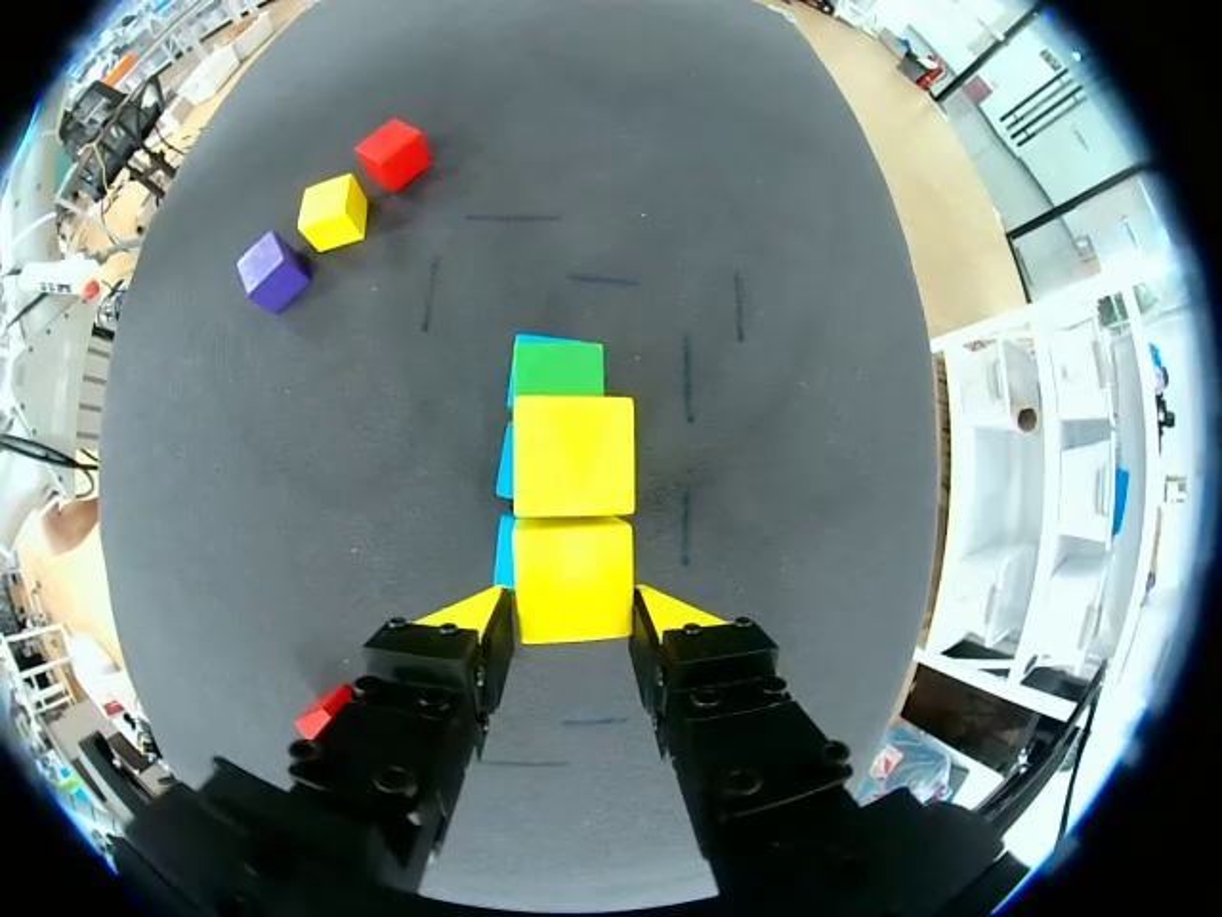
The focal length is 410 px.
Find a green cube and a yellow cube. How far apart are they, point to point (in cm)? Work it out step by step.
Green cube: at (548, 367), depth ~ 12.9 cm
Yellow cube: at (575, 562), depth ~ 9.3 cm
Difference in the image plane ~ 5.4 cm
Depth difference = 12.9 - 9.3 = 3.6 cm
Distance = sqrt(difference in the image plane**2 + depth difference**2) = sqrt(5.4**2 + 3.6**2) = 6.5 cm
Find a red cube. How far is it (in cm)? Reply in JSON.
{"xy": [392, 153], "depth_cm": 15.7}
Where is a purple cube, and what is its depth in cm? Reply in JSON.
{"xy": [273, 272], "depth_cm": 14.7}
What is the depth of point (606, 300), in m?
0.192
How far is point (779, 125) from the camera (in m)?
0.214
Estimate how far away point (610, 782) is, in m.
0.177
